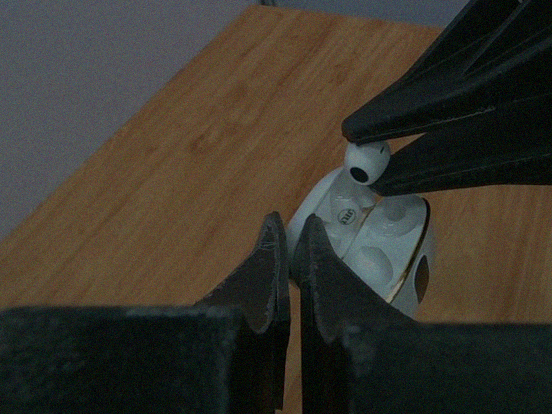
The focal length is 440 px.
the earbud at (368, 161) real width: 1.4cm
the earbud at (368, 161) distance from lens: 14.3cm
